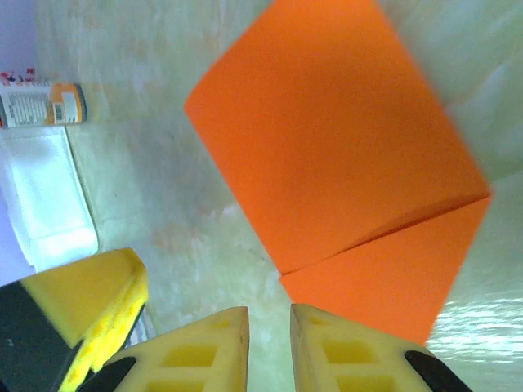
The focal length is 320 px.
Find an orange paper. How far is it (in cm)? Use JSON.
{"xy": [335, 146], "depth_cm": 13.7}
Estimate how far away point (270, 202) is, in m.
0.177
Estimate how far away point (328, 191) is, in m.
0.145
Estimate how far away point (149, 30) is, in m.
0.238
